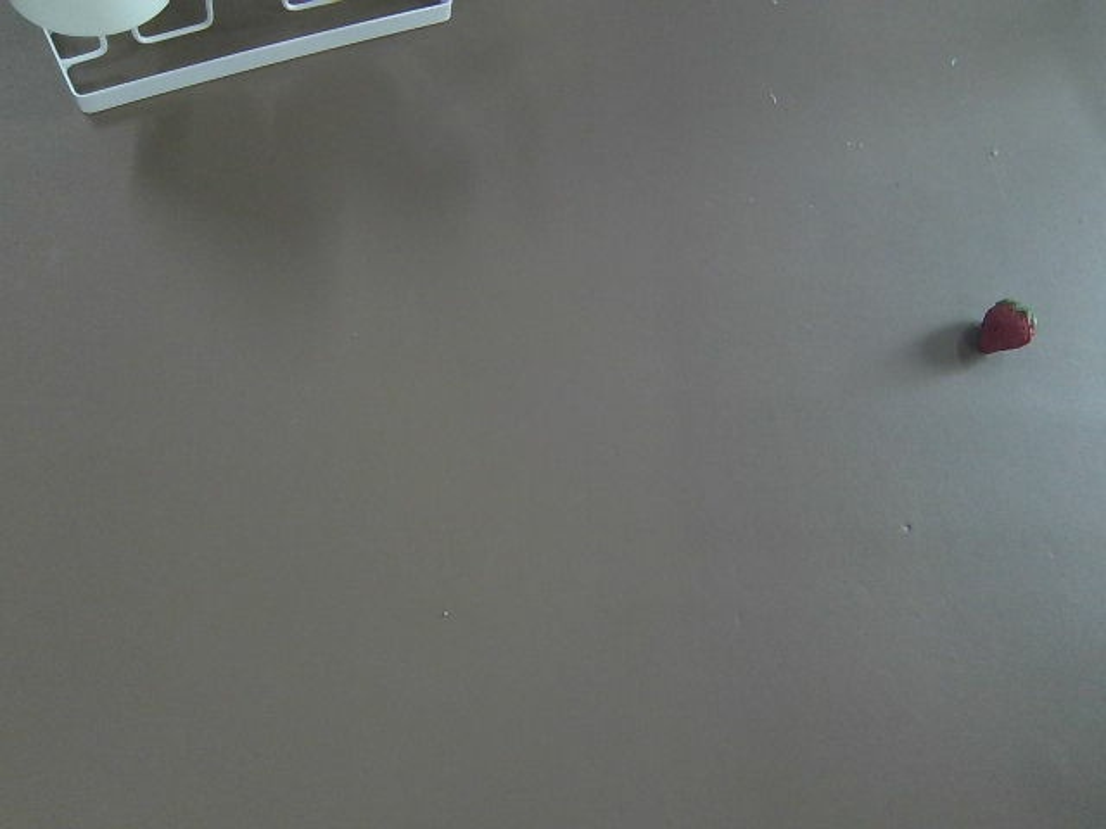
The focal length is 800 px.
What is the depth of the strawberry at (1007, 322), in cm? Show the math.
Real size ~ 3.2 cm
Endpoints: (1007, 299), (1007, 349)
Apparent size = 349 - 299 = 50 px
Distance from the camera = focal length * real size / apparent size = 800 * 3.2 / 50 = 51.2 cm
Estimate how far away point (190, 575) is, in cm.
39.4
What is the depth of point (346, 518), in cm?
41.7
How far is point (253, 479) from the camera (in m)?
0.41
